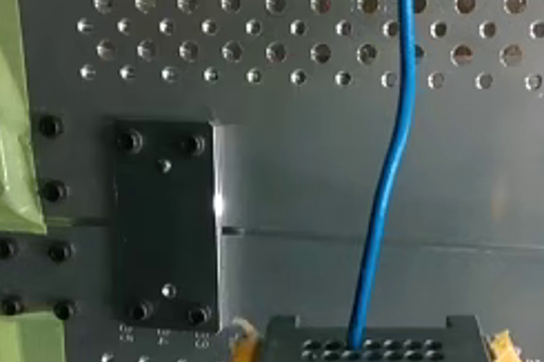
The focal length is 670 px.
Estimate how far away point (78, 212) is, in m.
0.326
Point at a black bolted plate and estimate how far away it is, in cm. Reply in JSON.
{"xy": [163, 220], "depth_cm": 31.5}
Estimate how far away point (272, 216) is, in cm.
31.0
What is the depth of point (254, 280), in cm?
31.9
